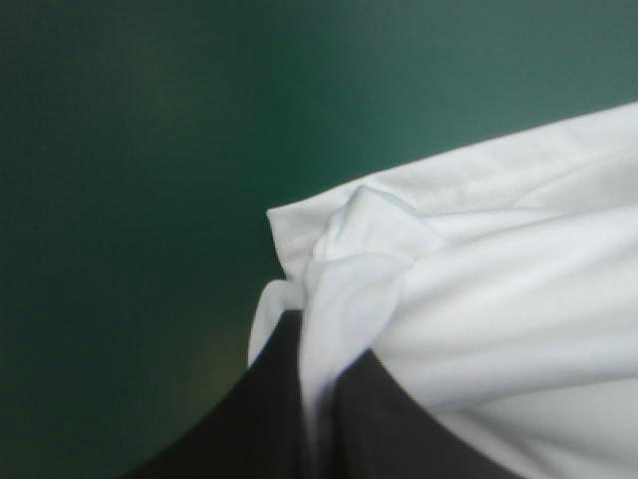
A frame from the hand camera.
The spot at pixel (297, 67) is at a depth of twenty-two centimetres.
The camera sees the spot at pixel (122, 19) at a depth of twenty-four centimetres.
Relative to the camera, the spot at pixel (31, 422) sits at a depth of twenty-four centimetres.
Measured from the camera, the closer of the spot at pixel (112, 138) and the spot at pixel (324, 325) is the spot at pixel (324, 325).
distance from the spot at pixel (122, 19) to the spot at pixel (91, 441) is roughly twenty centimetres
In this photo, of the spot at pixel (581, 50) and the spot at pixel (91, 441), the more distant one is the spot at pixel (91, 441).
